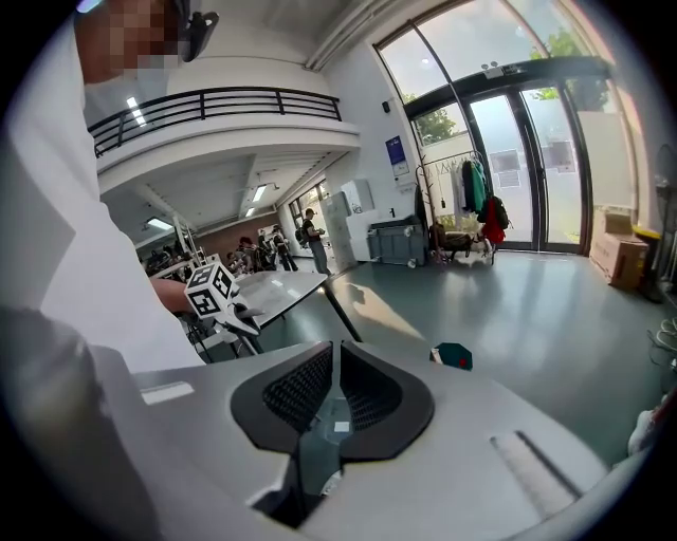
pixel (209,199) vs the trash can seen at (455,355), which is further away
The more distant is pixel (209,199).
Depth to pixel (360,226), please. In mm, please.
It's roughly 3010 mm from the lens.
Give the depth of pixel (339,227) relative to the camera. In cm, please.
346.6 cm from the camera.
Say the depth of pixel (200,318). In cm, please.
The depth is 23.6 cm.
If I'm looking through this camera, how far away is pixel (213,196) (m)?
2.940 m from the camera.
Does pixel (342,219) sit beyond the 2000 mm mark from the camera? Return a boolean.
true
